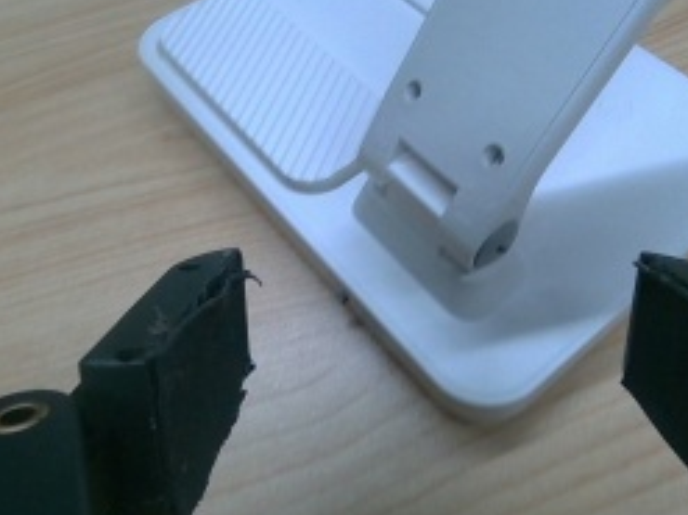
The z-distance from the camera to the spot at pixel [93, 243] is 189 mm.
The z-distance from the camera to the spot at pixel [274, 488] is 147 mm.
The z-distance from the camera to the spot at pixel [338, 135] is 176 mm.
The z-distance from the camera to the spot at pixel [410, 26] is 198 mm.
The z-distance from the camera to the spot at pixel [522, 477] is 141 mm.
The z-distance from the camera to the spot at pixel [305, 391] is 158 mm.
